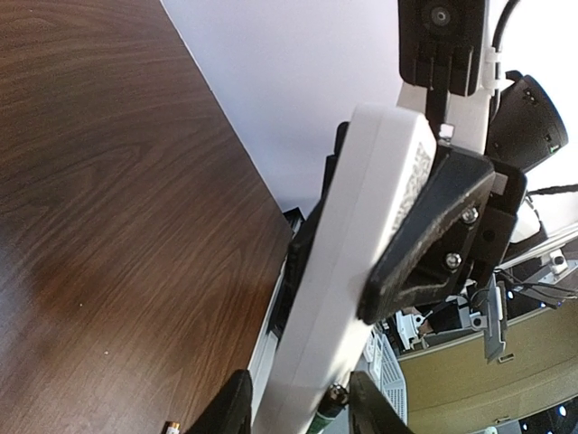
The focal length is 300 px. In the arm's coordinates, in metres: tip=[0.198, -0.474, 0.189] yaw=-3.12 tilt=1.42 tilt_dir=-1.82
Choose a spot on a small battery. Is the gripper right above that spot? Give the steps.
Small battery: pixel (336, 398)
Going straight down, the gripper lands at: (300, 384)
Offset right in the image ~ 0.003 m
Offset up in the image ~ -0.006 m
Image right, in the arm's axes = (cos(yaw), sin(yaw)) = (cos(-3.12), sin(-3.12)) = (-1.000, -0.022)
Image up, in the arm's axes = (-sin(yaw), cos(yaw)) = (0.022, -1.000)
Move = offset right * image right + offset up * image up = 0.003 * (-1.000, -0.022) + (-0.006) * (0.022, -1.000) = (-0.003, 0.006) m
Target = tip + move = (0.198, -0.474) + (-0.003, 0.006) = (0.195, -0.468) m
Distance to move = sqrt((-0.003)**2 + 0.006**2) = 0.007 m
Lined up (within 0.02 m)? 0.007 < 0.02, so yes
